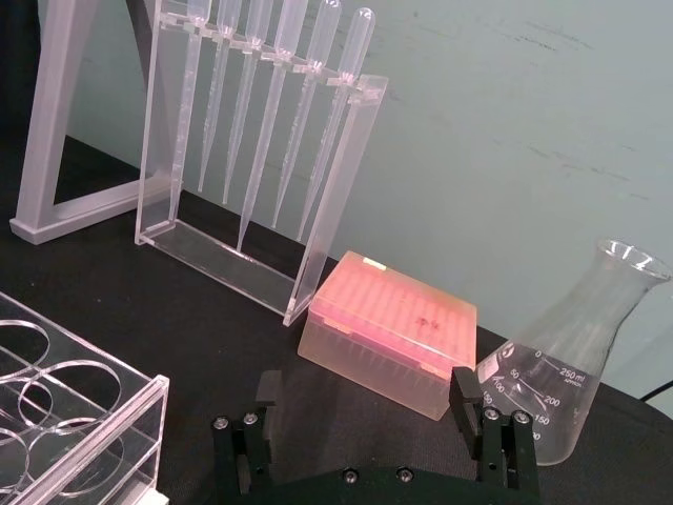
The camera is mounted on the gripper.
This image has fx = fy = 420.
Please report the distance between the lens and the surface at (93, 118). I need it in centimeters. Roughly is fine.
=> 84 cm
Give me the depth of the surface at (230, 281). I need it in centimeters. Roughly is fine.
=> 34 cm
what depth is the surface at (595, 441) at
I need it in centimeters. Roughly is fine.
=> 31 cm
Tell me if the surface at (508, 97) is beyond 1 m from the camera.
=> No
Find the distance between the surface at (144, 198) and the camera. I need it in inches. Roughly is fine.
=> 13 in
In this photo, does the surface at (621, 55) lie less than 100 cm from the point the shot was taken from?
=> Yes
